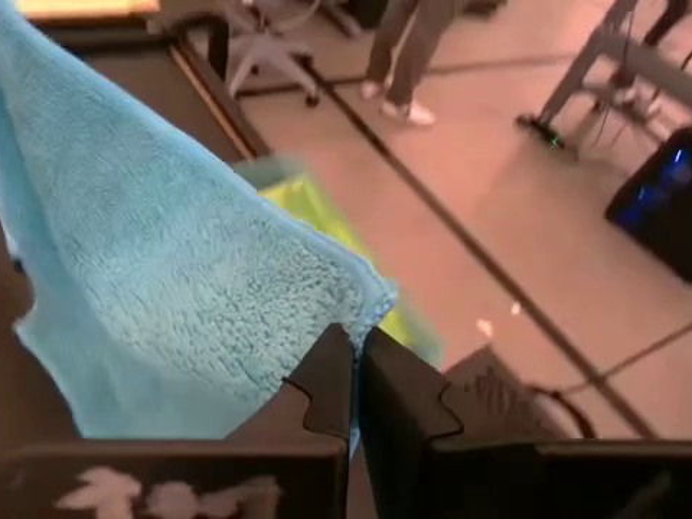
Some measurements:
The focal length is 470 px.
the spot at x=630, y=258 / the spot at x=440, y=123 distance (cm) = 105
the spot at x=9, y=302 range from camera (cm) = 36
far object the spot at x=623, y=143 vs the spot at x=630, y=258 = spot at x=623, y=143
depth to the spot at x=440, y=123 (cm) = 238
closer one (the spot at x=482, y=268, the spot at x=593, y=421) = spot at x=593, y=421
